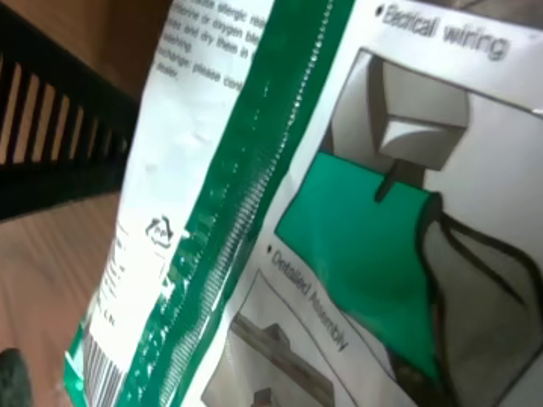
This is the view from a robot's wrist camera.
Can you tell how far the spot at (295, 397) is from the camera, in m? 0.105 m
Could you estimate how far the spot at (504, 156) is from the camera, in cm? 8.0 cm
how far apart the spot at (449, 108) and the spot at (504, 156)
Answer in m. 0.012 m
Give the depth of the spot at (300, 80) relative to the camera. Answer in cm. 10.3 cm
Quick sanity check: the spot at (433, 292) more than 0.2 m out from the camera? No
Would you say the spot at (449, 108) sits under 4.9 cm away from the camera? No
